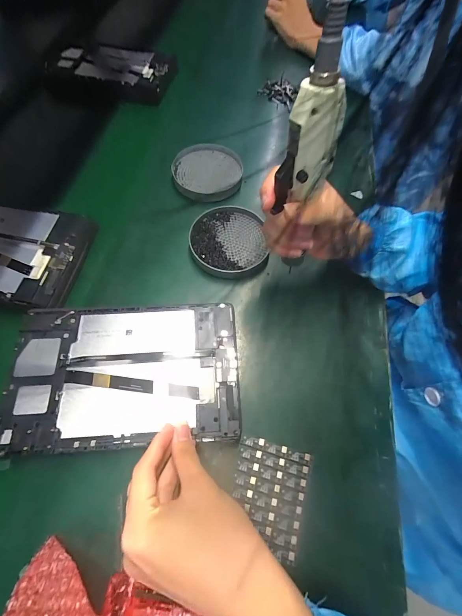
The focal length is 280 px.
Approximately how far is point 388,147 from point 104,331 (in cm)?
36.6

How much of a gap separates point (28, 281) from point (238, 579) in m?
0.38

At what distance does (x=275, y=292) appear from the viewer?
38.9 cm

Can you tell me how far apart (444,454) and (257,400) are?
20.7cm

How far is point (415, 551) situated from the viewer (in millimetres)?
359

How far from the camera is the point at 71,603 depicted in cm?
20.8

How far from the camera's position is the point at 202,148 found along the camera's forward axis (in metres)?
0.48

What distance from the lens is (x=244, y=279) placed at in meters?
0.38

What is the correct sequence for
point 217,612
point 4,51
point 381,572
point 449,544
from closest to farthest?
point 217,612 → point 381,572 → point 449,544 → point 4,51

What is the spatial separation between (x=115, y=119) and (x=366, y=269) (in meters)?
0.71

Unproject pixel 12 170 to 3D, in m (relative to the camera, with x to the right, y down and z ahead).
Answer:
(-0.611, -0.386, 0.778)

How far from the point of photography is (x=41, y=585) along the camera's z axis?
9.07 inches

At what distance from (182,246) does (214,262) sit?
0.220 feet

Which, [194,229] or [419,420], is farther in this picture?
[194,229]

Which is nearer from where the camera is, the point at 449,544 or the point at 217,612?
the point at 217,612

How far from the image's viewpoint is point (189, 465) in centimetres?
23.4

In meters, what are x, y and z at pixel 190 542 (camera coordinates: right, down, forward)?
(-0.027, 0.154, 0.182)

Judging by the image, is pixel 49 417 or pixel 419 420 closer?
pixel 49 417

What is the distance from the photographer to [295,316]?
38.4cm

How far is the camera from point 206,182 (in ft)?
1.50

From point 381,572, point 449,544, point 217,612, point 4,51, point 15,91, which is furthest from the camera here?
point 4,51

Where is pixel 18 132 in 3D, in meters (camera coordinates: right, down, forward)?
(-0.544, -0.449, 0.712)

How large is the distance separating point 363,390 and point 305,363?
73mm
